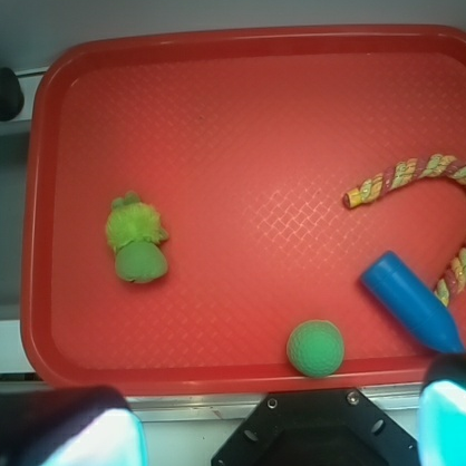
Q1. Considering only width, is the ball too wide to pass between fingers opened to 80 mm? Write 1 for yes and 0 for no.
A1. 0

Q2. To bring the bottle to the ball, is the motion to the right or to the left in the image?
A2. left

